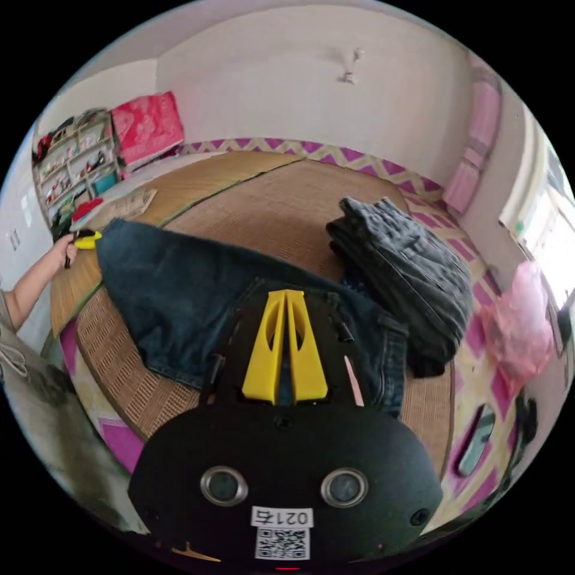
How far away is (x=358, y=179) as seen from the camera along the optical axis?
1.18 meters

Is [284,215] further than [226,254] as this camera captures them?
Yes

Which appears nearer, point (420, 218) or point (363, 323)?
point (363, 323)

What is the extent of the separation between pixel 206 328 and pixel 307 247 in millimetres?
369

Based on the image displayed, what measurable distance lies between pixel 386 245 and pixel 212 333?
0.39m

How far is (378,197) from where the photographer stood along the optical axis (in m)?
0.94

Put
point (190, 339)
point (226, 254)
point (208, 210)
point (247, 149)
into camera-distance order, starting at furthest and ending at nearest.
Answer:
point (247, 149), point (208, 210), point (226, 254), point (190, 339)

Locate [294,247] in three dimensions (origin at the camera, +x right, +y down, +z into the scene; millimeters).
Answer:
(14, -139, 511)

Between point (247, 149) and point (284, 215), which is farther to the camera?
point (247, 149)

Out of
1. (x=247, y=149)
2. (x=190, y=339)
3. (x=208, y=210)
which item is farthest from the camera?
(x=247, y=149)

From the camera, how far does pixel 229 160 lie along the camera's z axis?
1.25 meters

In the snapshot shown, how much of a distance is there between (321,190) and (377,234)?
2.362ft

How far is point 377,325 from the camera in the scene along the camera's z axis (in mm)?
302

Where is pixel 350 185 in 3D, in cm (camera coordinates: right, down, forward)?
(42.6, -74.9, 101.5)

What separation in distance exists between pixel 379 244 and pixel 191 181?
118.4cm

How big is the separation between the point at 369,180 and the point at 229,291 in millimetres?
1565

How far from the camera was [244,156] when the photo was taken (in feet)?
4.54

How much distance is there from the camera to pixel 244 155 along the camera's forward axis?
141.2 centimetres

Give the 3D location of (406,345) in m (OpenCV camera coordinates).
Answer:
(0.231, 0.106, 0.279)

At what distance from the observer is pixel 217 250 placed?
433mm

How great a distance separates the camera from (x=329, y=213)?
687 mm

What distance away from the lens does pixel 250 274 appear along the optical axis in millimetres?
394

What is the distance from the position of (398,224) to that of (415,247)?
0.08 meters
